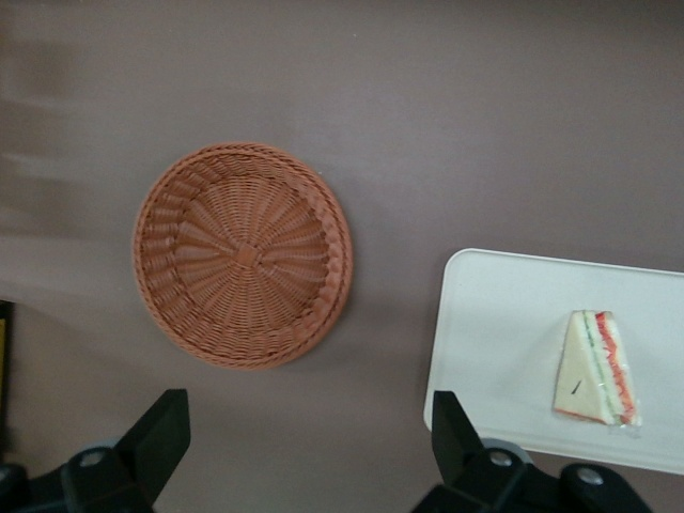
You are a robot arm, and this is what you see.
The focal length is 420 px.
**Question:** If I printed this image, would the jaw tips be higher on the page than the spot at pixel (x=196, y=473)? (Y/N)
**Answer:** Y

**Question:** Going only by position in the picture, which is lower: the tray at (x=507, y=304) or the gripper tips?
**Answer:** the gripper tips

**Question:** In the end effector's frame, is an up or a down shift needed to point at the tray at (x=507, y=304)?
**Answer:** down

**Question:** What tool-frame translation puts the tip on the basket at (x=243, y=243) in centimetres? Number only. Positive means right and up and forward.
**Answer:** (-12.5, 1.0, 41.3)

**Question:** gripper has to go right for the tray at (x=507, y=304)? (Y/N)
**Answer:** Y

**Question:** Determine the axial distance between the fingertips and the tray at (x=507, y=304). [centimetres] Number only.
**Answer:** 37.9

